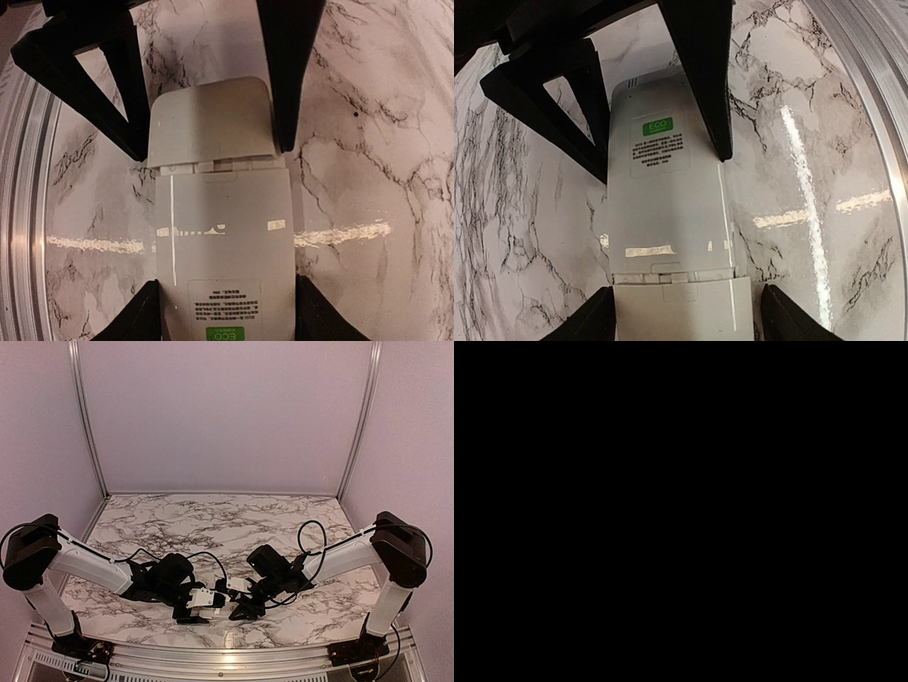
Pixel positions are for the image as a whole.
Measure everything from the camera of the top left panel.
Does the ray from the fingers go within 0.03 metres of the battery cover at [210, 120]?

No.

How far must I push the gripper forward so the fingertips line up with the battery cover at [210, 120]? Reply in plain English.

The battery cover at [210, 120]: 0.035 metres.

